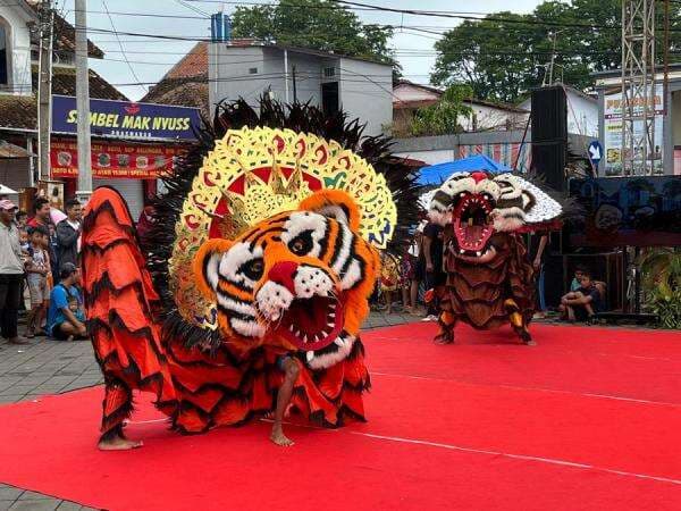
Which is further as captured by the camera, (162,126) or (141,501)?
(162,126)

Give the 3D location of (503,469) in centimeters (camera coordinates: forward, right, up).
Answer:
(438, 77, -101)

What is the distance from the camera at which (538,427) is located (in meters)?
5.29

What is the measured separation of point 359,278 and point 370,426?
0.91m

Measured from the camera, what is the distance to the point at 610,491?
4012 millimetres

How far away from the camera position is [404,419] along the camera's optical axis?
5.55m

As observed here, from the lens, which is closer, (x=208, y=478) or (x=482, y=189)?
(x=208, y=478)

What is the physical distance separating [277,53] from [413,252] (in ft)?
54.2

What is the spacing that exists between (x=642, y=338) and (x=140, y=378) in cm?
629

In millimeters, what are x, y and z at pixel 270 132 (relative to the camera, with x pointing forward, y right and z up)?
(5500, -416, 734)

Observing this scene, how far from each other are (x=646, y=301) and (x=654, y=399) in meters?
5.11

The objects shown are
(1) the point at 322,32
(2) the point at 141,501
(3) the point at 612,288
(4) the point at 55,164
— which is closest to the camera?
(2) the point at 141,501

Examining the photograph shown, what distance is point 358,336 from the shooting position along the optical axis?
17.6 feet

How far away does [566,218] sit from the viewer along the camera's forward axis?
10.6 m

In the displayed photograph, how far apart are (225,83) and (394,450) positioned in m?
24.8

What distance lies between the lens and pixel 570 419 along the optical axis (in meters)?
5.52

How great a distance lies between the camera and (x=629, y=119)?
1524cm

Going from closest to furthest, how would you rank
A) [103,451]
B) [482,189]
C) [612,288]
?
[103,451], [482,189], [612,288]

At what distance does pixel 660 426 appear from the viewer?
529cm

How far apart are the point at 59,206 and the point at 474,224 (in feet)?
23.5

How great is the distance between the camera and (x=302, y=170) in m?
5.51

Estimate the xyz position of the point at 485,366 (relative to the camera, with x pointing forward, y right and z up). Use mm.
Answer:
(7648, 1200, -918)

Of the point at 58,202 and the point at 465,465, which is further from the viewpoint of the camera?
the point at 58,202
